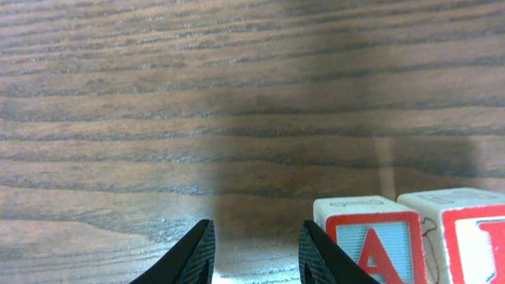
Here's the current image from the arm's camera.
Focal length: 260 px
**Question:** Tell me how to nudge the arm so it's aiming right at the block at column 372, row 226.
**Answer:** 0.038 metres right; 0.014 metres up

